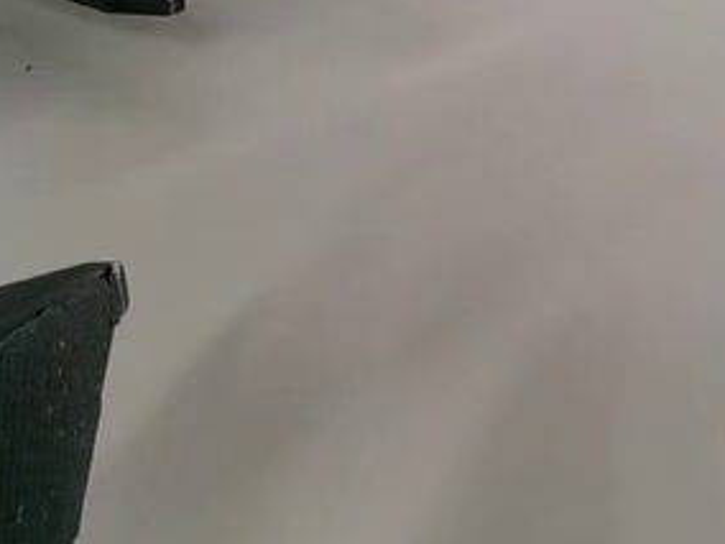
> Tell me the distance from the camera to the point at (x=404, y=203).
Around 18.9 cm.
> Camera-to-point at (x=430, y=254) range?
It's roughly 17.7 cm from the lens.
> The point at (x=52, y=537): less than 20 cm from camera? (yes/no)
Yes.
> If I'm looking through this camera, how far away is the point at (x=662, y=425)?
I'd say 14.8 cm.
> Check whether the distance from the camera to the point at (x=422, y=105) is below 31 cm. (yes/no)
Yes.
